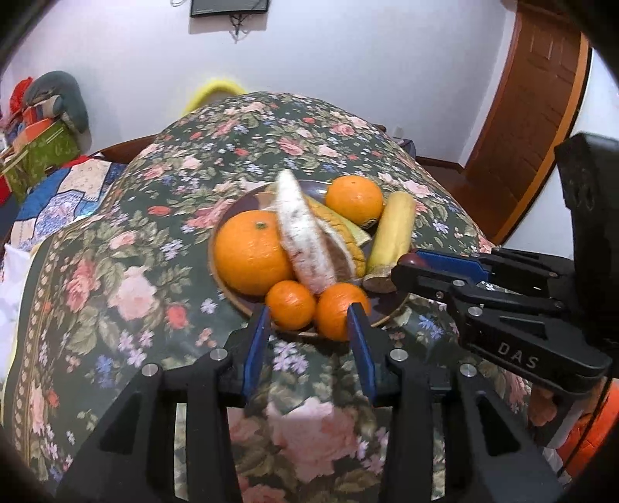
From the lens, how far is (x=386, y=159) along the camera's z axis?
43.4 centimetres

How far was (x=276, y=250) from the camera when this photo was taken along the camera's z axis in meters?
0.155

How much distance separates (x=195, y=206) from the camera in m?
0.260

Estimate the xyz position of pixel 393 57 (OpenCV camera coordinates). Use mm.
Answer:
(531, -1226, 1079)

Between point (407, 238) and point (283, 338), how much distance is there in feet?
0.435

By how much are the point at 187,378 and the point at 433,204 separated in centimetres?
36.7

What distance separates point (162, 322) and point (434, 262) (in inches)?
8.02

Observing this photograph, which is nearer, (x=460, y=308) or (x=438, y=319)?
(x=460, y=308)

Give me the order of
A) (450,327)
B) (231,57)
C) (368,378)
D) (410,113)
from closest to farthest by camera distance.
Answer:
1. (368,378)
2. (450,327)
3. (231,57)
4. (410,113)

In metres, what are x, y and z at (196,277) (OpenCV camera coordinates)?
(-0.094, 0.023, 0.180)

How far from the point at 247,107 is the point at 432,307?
50.7cm

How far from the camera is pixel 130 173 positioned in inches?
14.11

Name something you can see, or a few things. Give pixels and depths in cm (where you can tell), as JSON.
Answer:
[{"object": "yellow banana-like fruit", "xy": [393, 230], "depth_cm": 20.0}, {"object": "wooden door", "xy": [533, 115]}, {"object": "pomelo wedge", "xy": [304, 240], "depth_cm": 14.3}, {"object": "flowered tablecloth", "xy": [128, 271], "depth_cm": 16.2}, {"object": "dark plate", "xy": [381, 315], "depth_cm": 17.0}, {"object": "small tangerine", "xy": [290, 304], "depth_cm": 14.2}]

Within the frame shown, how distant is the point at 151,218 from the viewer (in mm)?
222

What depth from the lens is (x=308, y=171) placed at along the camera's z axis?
1.134 feet

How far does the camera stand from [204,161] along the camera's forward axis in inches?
13.70

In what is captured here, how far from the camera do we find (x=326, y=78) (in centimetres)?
114.4

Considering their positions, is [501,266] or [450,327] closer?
[501,266]
